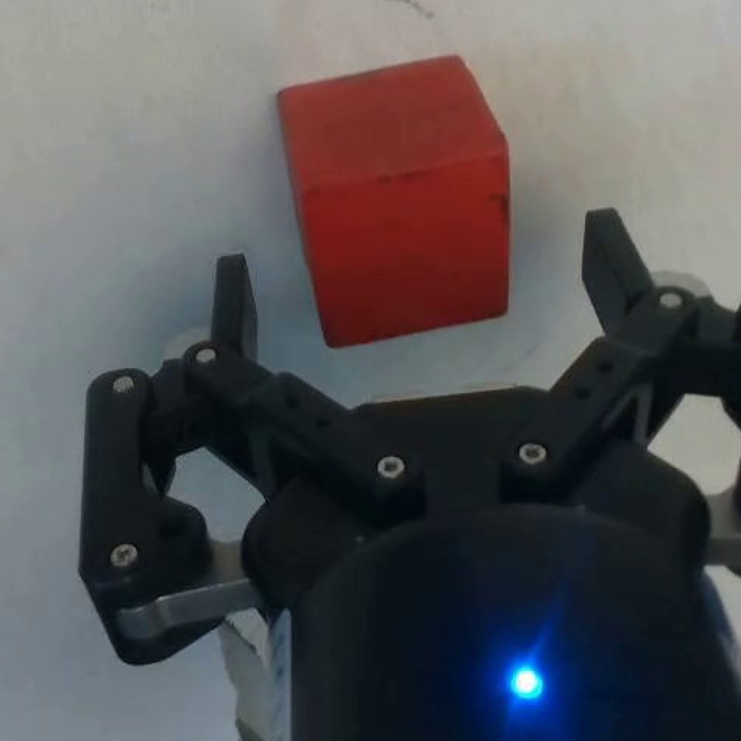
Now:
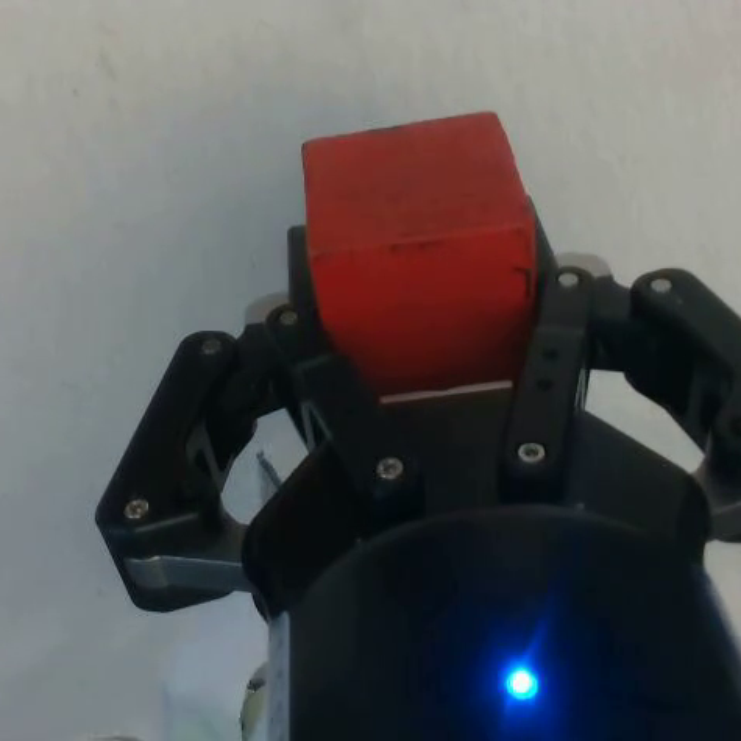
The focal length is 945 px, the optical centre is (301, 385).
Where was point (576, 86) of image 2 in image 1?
[607, 141]
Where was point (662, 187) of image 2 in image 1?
[720, 254]
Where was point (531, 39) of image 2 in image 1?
[543, 86]
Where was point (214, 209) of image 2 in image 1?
[118, 347]
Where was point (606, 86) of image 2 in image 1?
[647, 137]
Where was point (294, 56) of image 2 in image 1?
[206, 144]
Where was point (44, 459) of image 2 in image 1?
out of view
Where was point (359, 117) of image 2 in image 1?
hidden
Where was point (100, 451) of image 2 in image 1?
[10, 633]
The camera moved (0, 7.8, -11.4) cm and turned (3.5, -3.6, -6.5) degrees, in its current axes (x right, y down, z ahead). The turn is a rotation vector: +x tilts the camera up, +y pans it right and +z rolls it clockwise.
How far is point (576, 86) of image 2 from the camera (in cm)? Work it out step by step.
In image 1: (607, 141)
Lens distortion: small
Without the rotation = (607, 141) rotated by (-3.5, 3.6, 6.5) degrees = (692, 236)
Parallax in y = 236 - 86 = 150 px
Pixels from centre = 236 - 385 = -149 px
Depth = (focal length * move down - pixels from centre * move ahead) / parallax = (945 * 7.8 - (-149) * (-11.4)) / 150 = (7371 - 1698.6) / 150 = 5672.4 / 150 = 37.8 cm
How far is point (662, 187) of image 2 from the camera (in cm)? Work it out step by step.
In image 1: (720, 254)
Lens distortion: small
Without the rotation = (720, 254) rotated by (-3.5, 3.6, 6.5) degrees = (800, 362)
Parallax in y = 362 - 187 = 175 px
Pixels from centre = 362 - 385 = -23 px
Depth = (focal length * move down - pixels from centre * move ahead) / parallax = (945 * 7.8 - (-23) * (-11.4)) / 175 = (7371 - 262.2) / 175 = 7108.8 / 175 = 40.6 cm
